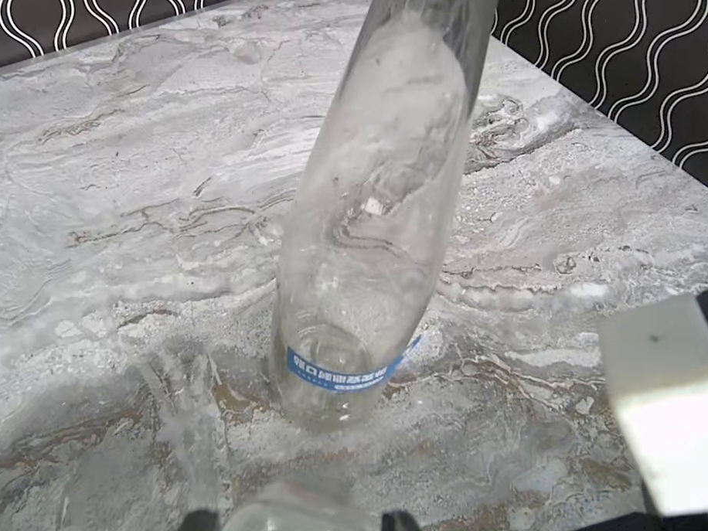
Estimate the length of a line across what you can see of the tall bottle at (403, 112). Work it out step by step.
Physical size ≈ 4.5 cm
Opposite edges: (335, 95), (467, 129)
Size in pixels = sqrt((467 - 335)^2 + (129 - 95)^2) = 136 px
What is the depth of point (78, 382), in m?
0.33
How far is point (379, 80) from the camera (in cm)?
16.1
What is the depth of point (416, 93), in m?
0.16
